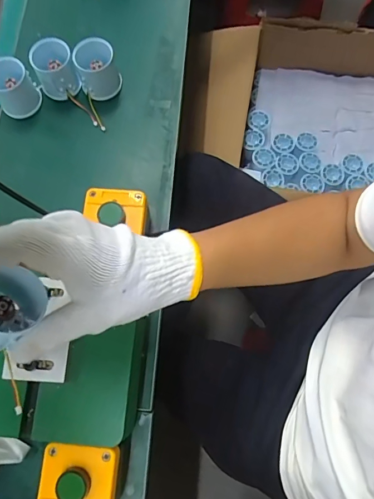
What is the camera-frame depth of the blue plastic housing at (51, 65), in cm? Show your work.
Opposite edges: (38, 40), (67, 100)
Physical size parallel to the image plane ≈ 8.7 cm
Apparent size = √((67 - 38)² + (100 - 40)²) = 67 px
Focal length ≈ 370 px
Distance from the camera = focal length · physical size / apparent size = 370 · 8.7 / 67 = 48.0 cm
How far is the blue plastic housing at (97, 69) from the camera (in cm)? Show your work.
Opposite edges: (88, 37), (109, 100)
Physical size parallel to the image plane ≈ 8.8 cm
Apparent size = √((109 - 88)² + (100 - 37)²) = 66 px
Distance from the camera = focal length · physical size / apparent size = 370 · 8.8 / 66 = 49.3 cm
